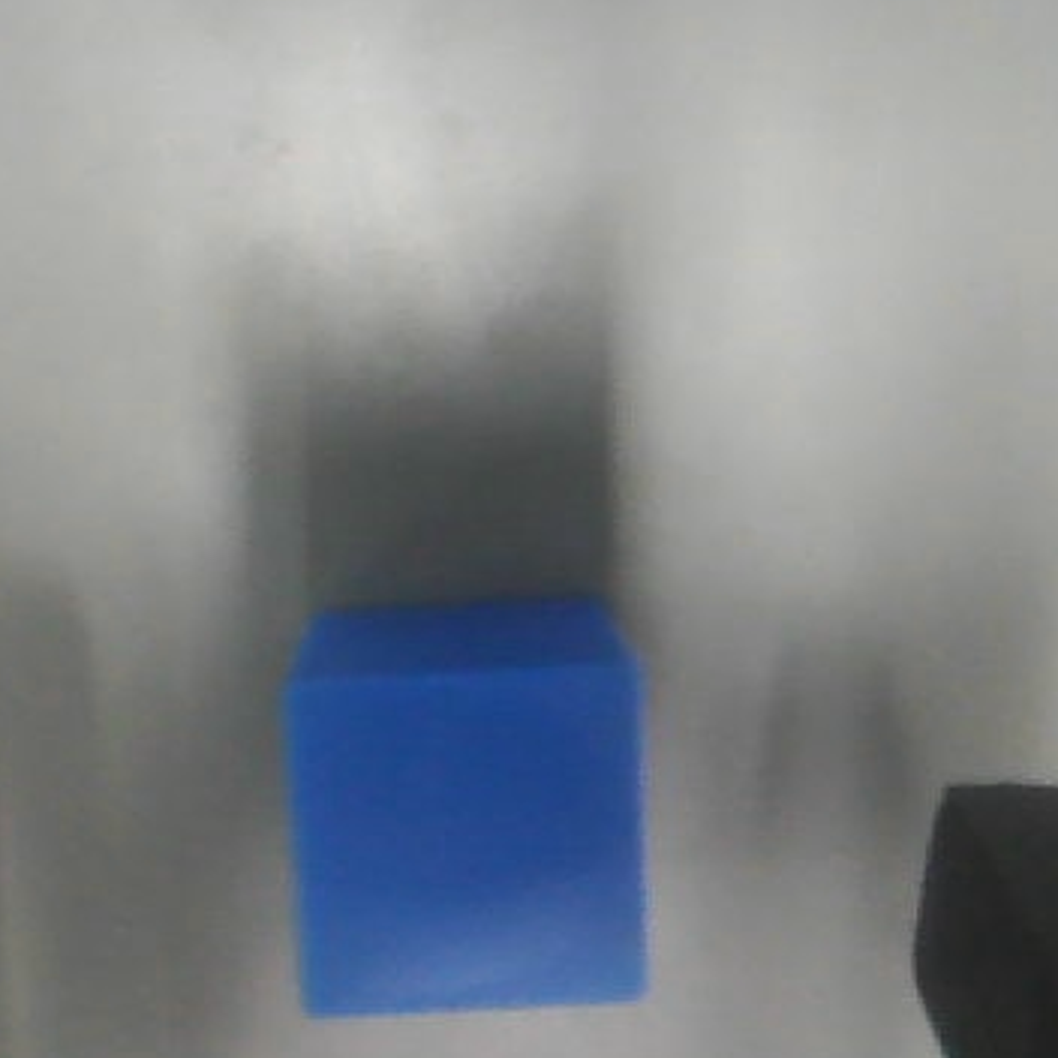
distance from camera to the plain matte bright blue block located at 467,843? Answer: 14.4 cm
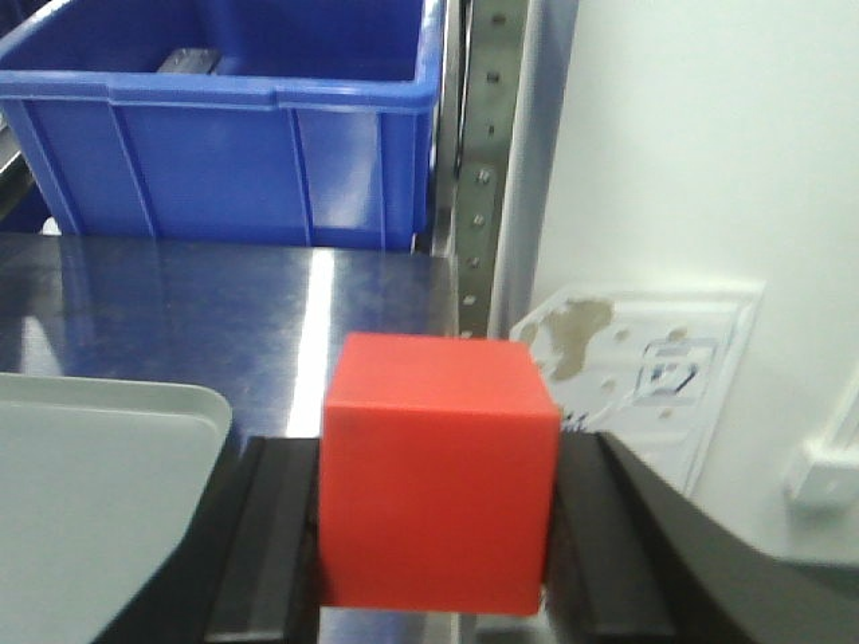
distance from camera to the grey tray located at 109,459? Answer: 35.8 cm
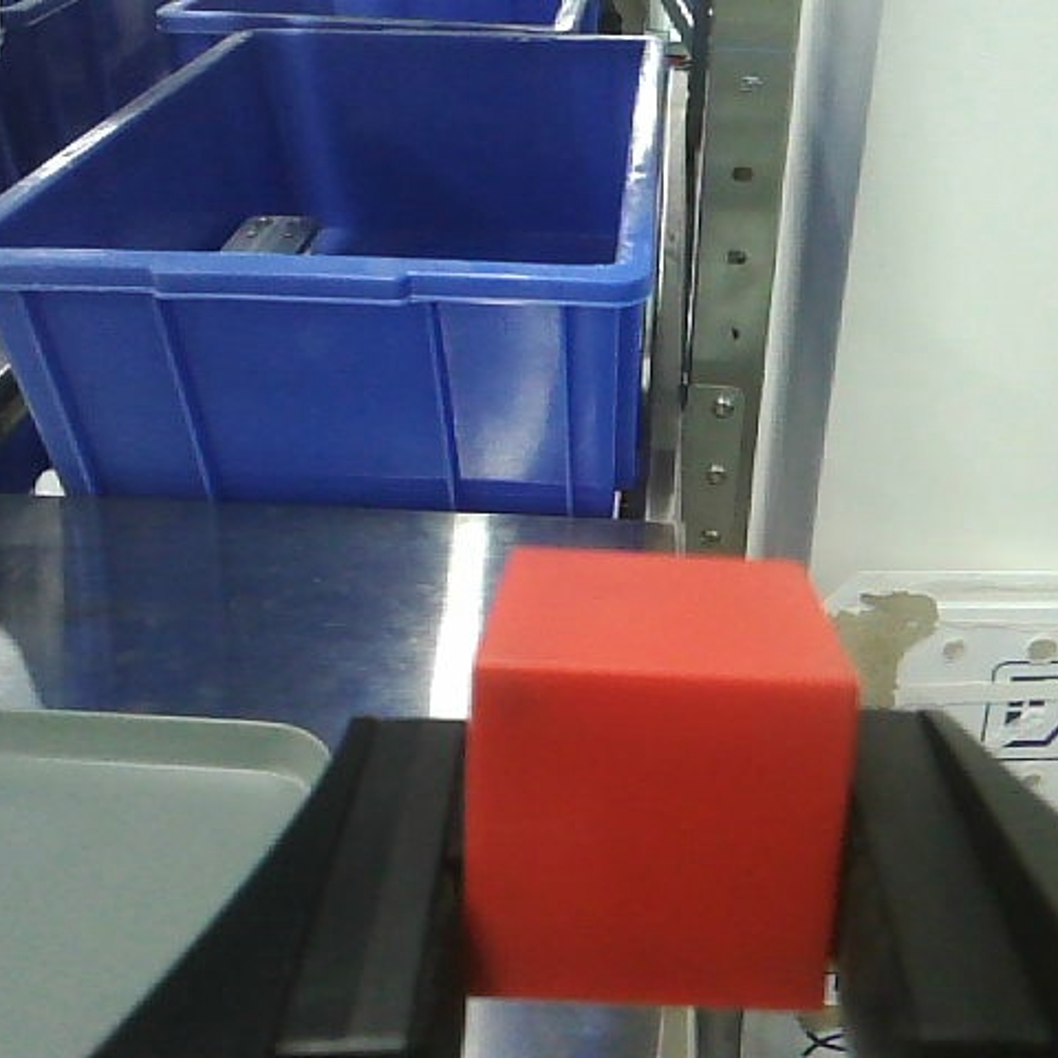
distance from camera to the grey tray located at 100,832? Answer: 37.8 cm
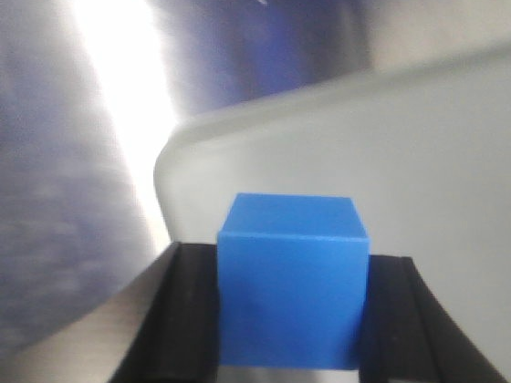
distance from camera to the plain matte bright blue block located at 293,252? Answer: 9.6 cm
